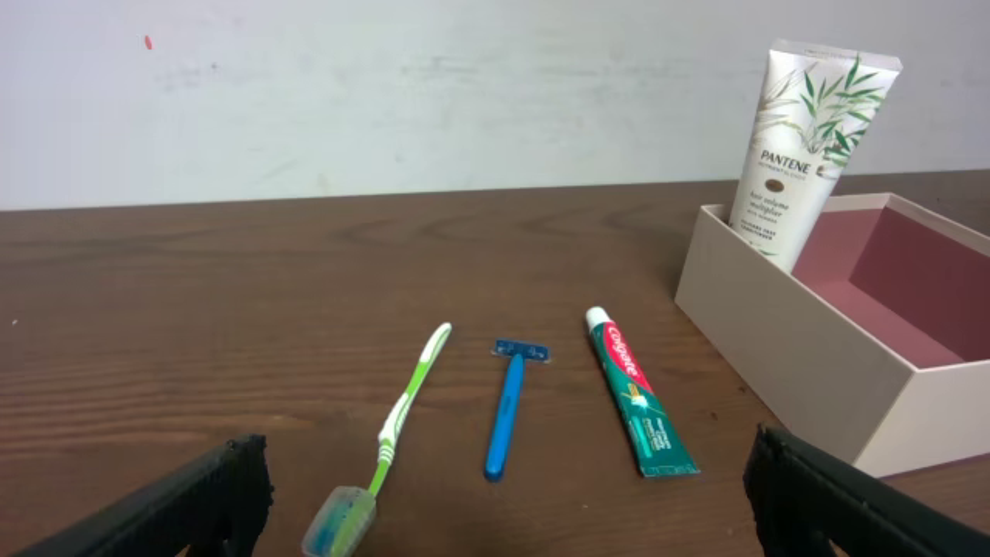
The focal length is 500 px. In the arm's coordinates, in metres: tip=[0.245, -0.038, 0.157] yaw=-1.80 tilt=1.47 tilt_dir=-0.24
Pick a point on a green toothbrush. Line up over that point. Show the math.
Green toothbrush: at (345, 515)
Going straight down, the gripper lands: below the picture
Error right in the picture ≈ -0.066 m
Error up in the picture ≈ 0.085 m
Picture right, in the arm's axes = (cos(yaw), sin(yaw)) = (cos(-1.80), sin(-1.80)) = (-0.227, -0.974)
Picture up, in the arm's axes = (-sin(yaw), cos(yaw)) = (0.974, -0.227)
Move = error right * picture right + error up * picture up = -0.066 * (-0.227, -0.974) + 0.085 * (0.974, -0.227) = (0.098, 0.045) m
Target = tip + move = (0.245, -0.038) + (0.098, 0.045) = (0.343, 0.007) m
Distance to move = sqrt(0.098^2 + 0.045^2) = 0.108 m
Lined up before moving (within 0.02 m)? 0.108 >= 0.02, so no
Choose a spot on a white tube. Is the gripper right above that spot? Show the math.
White tube: at (826, 84)
Going straight down, the gripper lands: below the picture
Error right in the picture ≈ 0.191 m
Error up in the picture ≈ 0.246 m
Picture right, in the arm's axes = (cos(yaw), sin(yaw)) = (cos(-1.80), sin(-1.80)) = (-0.227, -0.974)
Picture up, in the arm's axes = (-sin(yaw), cos(yaw)) = (0.974, -0.227)
Move = error right * picture right + error up * picture up = 0.191 * (-0.227, -0.974) + 0.246 * (0.974, -0.227) = (0.196, -0.242) m
Target = tip + move = (0.245, -0.038) + (0.196, -0.242) = (0.441, -0.280) m
Distance to move = sqrt(0.196^2 + (-0.242)^2) = 0.311 m
Lined up (within 0.02 m)? 0.311 >= 0.02, so no
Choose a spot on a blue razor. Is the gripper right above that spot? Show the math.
Blue razor: at (520, 350)
Going straight down, the gripper lands: below the picture
Error right in the picture ≈ 0.026 m
Error up in the picture ≈ 0.221 m
Picture right, in the arm's axes = (cos(yaw), sin(yaw)) = (cos(-1.80), sin(-1.80)) = (-0.227, -0.974)
Picture up, in the arm's axes = (-sin(yaw), cos(yaw)) = (0.974, -0.227)
Move = error right * picture right + error up * picture up = 0.026 * (-0.227, -0.974) + 0.221 * (0.974, -0.227) = (0.209, -0.075) m
Target = tip + move = (0.245, -0.038) + (0.209, -0.075) = (0.454, -0.113) m
Distance to move = sqrt(0.209^2 + (-0.075)^2) = 0.222 m
Lined up (within 0.02 m)? 0.222 >= 0.02, so no
